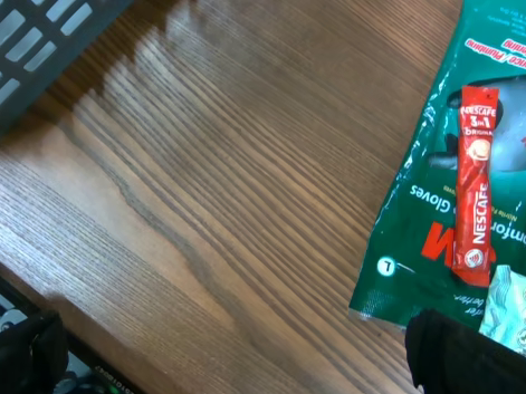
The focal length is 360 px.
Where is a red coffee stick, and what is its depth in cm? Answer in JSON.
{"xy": [478, 111], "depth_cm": 28.2}
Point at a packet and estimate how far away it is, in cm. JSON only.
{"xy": [520, 50], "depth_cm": 28.6}
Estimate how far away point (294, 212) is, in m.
0.299
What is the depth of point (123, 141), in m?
0.301
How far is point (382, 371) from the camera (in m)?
0.295
